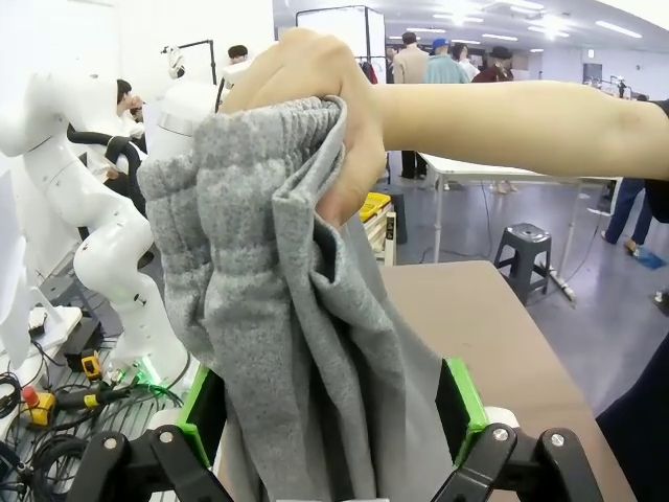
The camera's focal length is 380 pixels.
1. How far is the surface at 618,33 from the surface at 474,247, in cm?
526
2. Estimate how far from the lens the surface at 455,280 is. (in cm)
88
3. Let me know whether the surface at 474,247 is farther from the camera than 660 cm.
No
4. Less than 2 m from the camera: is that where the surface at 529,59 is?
No
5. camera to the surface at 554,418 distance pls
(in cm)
50
